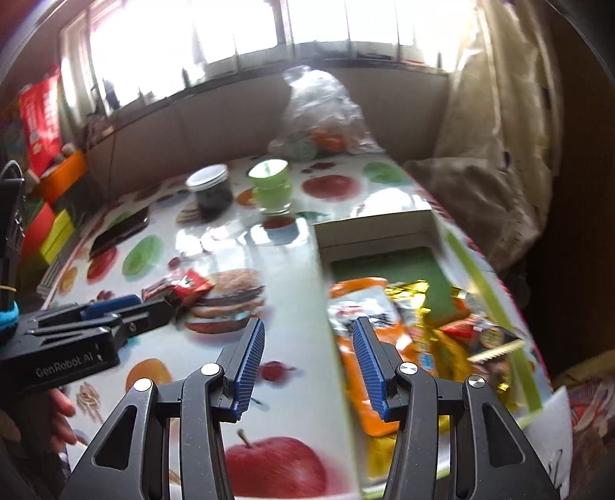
Prompt: How far apart are pixel <426, 241> and pixel <207, 149> in real space, point to point?
Response: In the real scene, pixel <426, 241> and pixel <207, 149> are separated by 556 millimetres, point to point.

Prompt: Estimate the camera's range to pixel <380, 240>.
Response: The z-distance from the camera to pixel <380, 240> is 263 millimetres.

Prompt: Estimate how far pixel <358, 446> lies from pixel <380, 240> in the physical scene.
Response: From pixel <380, 240> to pixel <358, 446> it is 212 millimetres.

Prompt: What is the depth value of pixel <426, 241>?
Response: The estimated depth of pixel <426, 241> from the camera is 254 millimetres.

